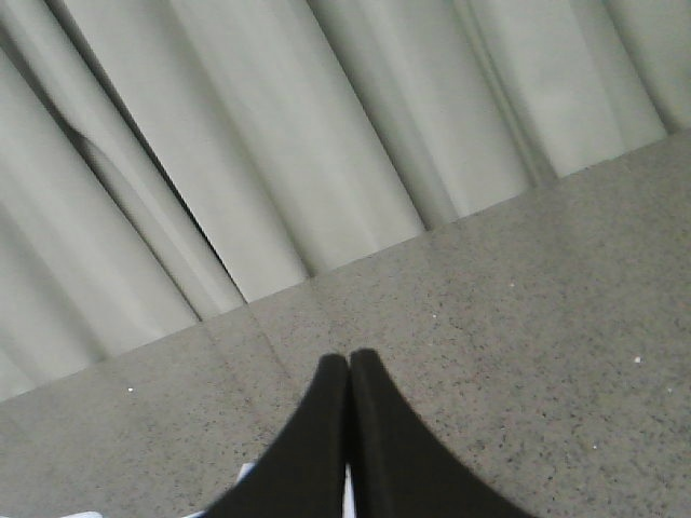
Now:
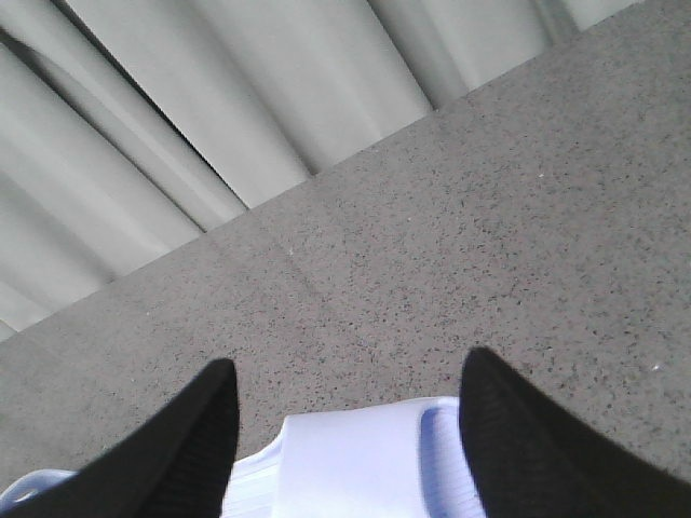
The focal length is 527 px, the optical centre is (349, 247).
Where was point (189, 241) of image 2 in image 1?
[185, 327]
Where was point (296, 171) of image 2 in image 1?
[296, 272]
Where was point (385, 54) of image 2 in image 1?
[388, 178]
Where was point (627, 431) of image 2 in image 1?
[564, 500]
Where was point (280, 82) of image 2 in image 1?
[293, 191]
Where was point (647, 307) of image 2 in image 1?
[592, 394]
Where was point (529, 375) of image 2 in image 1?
[481, 450]
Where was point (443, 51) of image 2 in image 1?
[438, 181]
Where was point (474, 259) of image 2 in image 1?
[445, 350]
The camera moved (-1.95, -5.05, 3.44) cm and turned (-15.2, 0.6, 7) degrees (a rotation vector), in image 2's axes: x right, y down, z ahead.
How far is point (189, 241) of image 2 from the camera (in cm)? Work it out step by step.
In image 1: (185, 327)
Lens distortion: small
With the camera's turn undone = (185, 327) rotated by (15.2, -0.6, -7) degrees = (183, 206)
Shift in y = 206 - 241 = -35 px
Pixels from centre = 206 - 247 = -41 px
Depth = (focal length × move down - pixels from centre × move ahead) / shift = (527 × (-5.05) - (-41) × 3.44) / (-35) = (-2661.35 - (-141.04)) / (-35) = -2520.31 / (-35) = 72.0 cm
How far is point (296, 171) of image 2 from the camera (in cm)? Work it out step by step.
In image 1: (296, 272)
Lens distortion: small
With the camera's turn undone = (296, 272) rotated by (15.2, -0.6, -7) degrees = (284, 137)
Shift in y = 137 - 171 = -34 px
Pixels from centre = 137 - 247 = -110 px
Depth = (focal length × move down - pixels from centre × move ahead) / shift = (527 × (-5.05) - (-110) × 3.44) / (-34) = (-2661.35 - (-378.4)) / (-34) = -2282.95 / (-34) = 67.1 cm
